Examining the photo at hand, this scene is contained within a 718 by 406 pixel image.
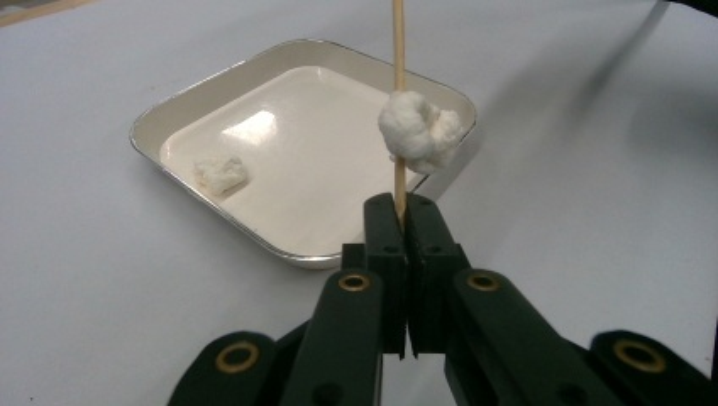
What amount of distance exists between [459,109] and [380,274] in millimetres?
171

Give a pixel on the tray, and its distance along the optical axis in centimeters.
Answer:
(170, 119), 21.0 centimeters

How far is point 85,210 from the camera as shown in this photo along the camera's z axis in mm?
178

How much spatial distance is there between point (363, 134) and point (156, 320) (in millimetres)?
141

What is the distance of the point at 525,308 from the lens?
6.1 centimetres

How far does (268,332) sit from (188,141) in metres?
0.13

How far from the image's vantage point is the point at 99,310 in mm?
144

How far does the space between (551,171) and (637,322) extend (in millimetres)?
88

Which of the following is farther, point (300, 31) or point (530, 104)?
point (300, 31)

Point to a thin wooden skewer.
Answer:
(398, 51)

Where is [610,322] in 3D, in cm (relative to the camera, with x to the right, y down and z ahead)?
(10.0, 4.8, 14.6)

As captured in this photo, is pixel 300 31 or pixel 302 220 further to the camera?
pixel 300 31

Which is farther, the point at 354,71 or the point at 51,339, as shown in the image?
the point at 354,71

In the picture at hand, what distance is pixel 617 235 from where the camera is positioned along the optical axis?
0.17 metres

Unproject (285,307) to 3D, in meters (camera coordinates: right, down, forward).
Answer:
(-0.030, 0.042, 0.147)

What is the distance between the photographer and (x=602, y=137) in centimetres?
22.6

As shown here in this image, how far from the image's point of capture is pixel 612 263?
165 millimetres

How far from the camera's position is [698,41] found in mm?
318

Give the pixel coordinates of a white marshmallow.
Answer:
[417,129]

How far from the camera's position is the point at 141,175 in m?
0.20
